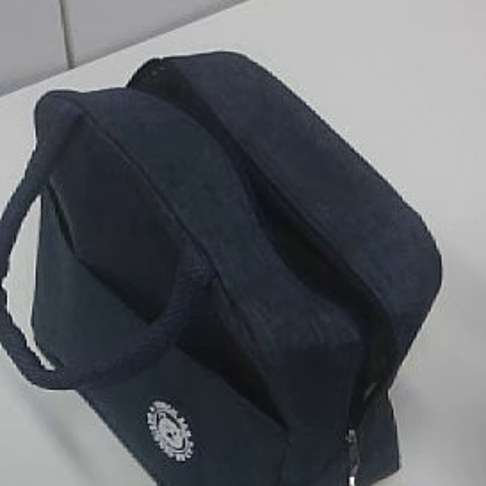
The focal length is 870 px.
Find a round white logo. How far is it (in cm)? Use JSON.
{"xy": [168, 426], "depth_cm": 44.2}
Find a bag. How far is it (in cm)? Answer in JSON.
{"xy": [239, 282], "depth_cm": 35.7}
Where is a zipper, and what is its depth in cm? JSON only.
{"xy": [296, 239], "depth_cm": 38.6}
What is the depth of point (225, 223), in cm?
37.2
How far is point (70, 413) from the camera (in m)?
0.533
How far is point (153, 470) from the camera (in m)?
0.483
